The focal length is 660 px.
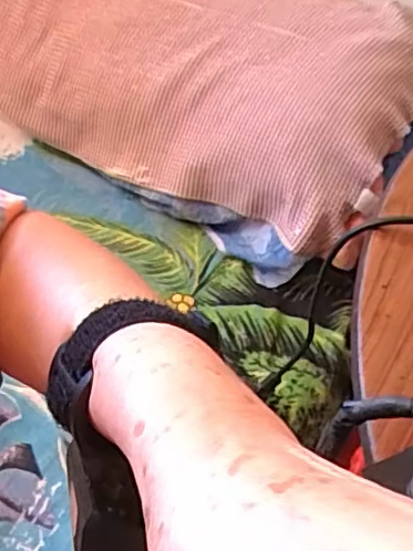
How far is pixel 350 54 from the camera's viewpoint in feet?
2.65

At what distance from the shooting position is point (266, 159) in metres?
0.79

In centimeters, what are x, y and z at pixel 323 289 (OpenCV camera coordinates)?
(14.1, 2.1, 82.1)

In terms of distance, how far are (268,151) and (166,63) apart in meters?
0.17

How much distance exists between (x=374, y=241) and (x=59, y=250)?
0.29 metres

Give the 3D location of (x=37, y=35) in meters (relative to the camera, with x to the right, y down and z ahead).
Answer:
(-0.219, -0.301, 0.886)

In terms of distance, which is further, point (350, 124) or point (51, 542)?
point (350, 124)

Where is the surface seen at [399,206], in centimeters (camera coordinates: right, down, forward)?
(14.9, -5.1, 53.9)

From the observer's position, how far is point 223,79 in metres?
0.82

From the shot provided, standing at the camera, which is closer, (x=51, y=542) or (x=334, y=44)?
(x=51, y=542)

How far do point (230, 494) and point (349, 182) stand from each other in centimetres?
65.3

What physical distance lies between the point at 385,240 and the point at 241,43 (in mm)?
391

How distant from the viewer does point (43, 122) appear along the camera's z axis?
2.938 feet

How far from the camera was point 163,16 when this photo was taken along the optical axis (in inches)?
33.34

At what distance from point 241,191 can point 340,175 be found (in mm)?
114

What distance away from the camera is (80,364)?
0.23 m

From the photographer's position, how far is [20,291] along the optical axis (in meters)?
0.29

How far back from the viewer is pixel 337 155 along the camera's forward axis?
77.9 centimetres

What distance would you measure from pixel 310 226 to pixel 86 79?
13.63 inches

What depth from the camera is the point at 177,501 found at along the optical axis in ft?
0.51
